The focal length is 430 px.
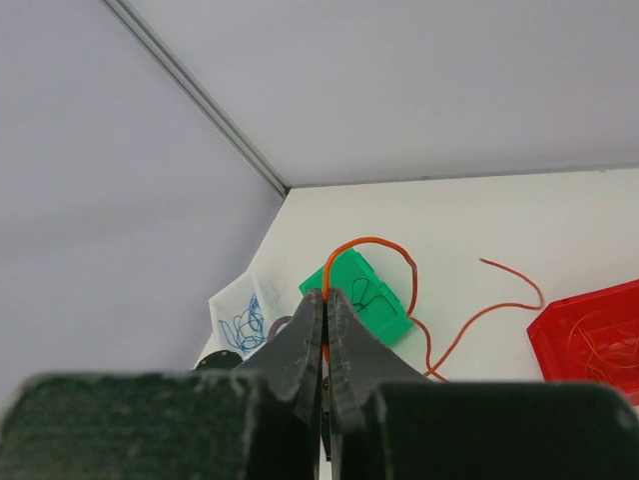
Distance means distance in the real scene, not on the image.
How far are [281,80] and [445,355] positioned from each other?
58.0 cm

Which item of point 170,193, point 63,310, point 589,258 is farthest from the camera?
point 170,193

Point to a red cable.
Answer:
(377, 240)

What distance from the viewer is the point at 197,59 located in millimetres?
875

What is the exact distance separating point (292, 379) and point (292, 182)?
3.488 ft

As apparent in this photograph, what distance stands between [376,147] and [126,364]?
2.229 feet

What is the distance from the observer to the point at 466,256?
70.8 cm

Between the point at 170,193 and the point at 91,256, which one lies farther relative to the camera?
the point at 170,193

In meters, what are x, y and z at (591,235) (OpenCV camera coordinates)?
(0.396, -0.007, 0.612)

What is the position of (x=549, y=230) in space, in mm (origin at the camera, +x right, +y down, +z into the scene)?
(355, -15, 652)

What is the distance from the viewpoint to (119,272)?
33.79 inches

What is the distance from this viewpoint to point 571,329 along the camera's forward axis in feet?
1.729

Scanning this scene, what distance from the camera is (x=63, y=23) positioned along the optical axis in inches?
29.99

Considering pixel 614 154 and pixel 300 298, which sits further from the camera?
pixel 300 298

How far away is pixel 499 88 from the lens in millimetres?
639

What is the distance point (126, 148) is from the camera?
2.805ft

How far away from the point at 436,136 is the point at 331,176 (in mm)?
308

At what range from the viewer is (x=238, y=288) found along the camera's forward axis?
882mm
